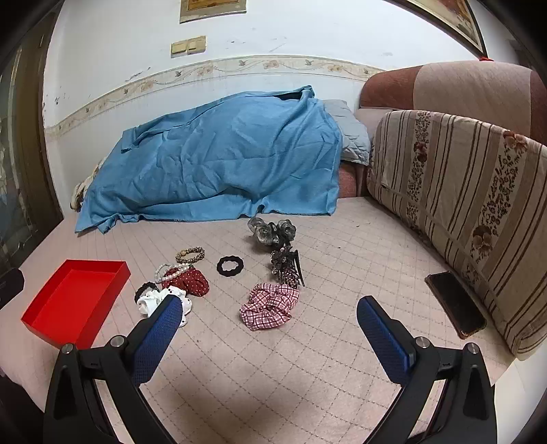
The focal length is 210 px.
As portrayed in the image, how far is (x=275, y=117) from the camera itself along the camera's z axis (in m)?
0.59

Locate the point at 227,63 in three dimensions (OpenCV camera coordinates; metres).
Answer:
(-0.190, -0.767, 0.686)

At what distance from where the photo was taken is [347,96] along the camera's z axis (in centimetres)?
78.8

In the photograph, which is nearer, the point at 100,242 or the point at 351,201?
the point at 100,242

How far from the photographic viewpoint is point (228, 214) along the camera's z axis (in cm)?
60.3

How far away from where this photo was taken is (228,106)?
2.148ft

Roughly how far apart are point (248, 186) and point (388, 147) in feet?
1.48

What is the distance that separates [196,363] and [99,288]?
0.29 metres

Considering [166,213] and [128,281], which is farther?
[166,213]

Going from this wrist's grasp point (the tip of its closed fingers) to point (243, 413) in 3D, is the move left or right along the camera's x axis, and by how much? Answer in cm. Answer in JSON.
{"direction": "left", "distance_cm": 3.1}

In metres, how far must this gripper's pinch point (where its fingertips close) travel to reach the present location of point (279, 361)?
0.17

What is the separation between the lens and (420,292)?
0.999 feet

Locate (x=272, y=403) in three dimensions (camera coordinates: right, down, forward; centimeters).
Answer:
(0.2, 19.3, 18.4)

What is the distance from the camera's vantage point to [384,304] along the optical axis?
298mm

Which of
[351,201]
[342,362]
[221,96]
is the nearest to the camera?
[342,362]

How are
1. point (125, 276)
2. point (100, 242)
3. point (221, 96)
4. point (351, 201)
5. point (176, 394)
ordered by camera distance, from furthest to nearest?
point (221, 96) → point (351, 201) → point (100, 242) → point (125, 276) → point (176, 394)

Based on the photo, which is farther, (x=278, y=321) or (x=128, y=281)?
(x=128, y=281)

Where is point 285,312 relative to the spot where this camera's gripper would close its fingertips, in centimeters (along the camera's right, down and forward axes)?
(2.0, 6.7, 14.0)

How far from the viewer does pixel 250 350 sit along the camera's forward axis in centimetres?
25.2

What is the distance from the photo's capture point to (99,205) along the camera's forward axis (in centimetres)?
58.7

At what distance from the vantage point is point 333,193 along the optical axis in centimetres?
61.4

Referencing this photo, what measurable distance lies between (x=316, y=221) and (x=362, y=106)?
693 millimetres

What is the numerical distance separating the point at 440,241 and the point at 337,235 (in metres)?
0.26

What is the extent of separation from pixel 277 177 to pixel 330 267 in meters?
0.35

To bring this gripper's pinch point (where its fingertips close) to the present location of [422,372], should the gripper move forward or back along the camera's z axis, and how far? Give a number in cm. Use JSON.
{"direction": "back", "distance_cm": 8.5}

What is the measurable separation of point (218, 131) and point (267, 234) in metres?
0.38

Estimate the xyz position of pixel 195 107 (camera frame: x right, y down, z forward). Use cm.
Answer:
(-33.8, -58.2, 77.7)
